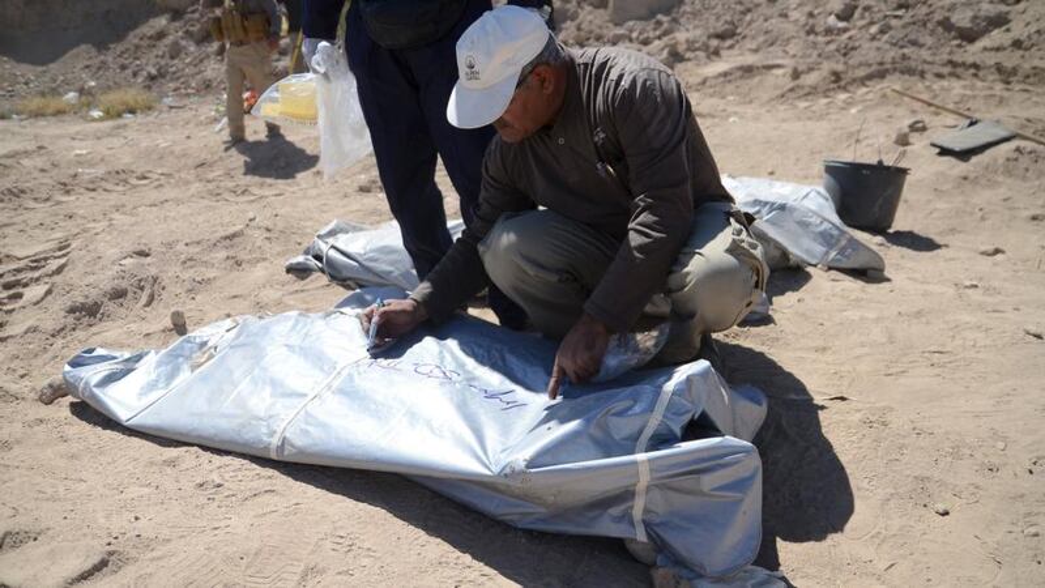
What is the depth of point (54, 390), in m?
2.574
